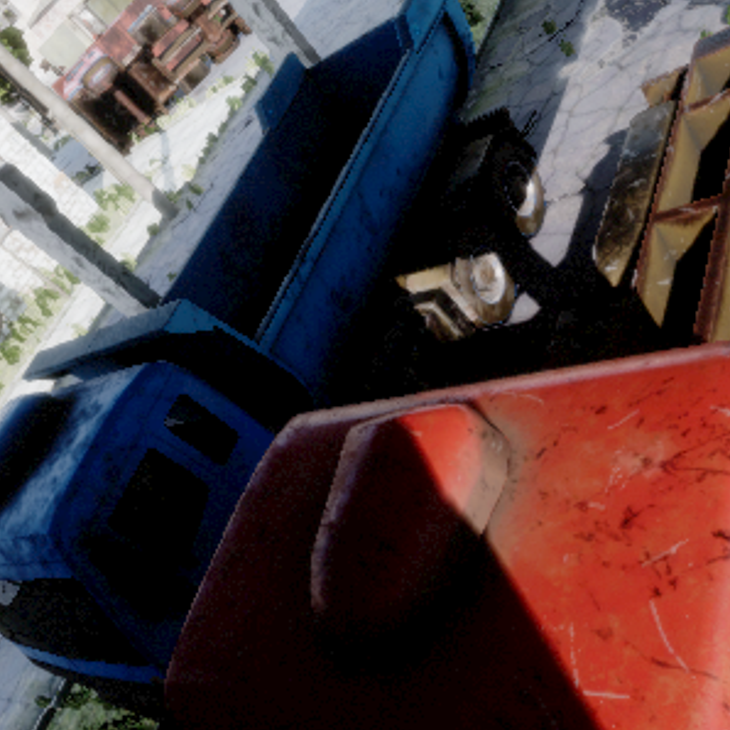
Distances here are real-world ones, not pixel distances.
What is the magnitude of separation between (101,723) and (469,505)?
9.16 meters

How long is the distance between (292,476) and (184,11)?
32.3 m

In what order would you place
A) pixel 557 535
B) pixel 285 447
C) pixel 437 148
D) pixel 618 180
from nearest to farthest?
pixel 557 535 → pixel 285 447 → pixel 618 180 → pixel 437 148

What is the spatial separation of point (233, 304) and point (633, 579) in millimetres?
8422

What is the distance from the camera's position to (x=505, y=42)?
1591 centimetres

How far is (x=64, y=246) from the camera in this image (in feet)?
37.2

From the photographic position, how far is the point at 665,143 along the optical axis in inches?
308

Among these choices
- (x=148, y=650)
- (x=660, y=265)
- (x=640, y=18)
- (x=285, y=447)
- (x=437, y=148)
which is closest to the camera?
(x=285, y=447)

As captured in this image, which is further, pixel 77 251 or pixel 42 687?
pixel 42 687

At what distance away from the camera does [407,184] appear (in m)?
9.63

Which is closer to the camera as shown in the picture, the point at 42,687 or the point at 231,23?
the point at 42,687

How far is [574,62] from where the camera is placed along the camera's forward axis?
1360 centimetres

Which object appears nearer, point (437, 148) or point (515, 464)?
point (515, 464)

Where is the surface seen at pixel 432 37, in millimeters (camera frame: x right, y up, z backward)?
(885, 3852, -9982)

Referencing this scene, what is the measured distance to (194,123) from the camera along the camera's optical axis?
99.6 feet

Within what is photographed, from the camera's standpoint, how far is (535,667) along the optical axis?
2.37m

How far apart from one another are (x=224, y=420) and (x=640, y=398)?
4563 mm

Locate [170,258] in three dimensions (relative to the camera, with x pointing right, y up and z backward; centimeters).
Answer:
(-499, 263, -2191)

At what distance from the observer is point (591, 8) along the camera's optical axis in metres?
14.5

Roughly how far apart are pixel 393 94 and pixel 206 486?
16.4ft

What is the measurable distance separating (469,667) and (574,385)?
120 centimetres

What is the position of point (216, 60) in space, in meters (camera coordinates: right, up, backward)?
(-5.67, 11.92, -34.11)

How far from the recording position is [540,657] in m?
2.38
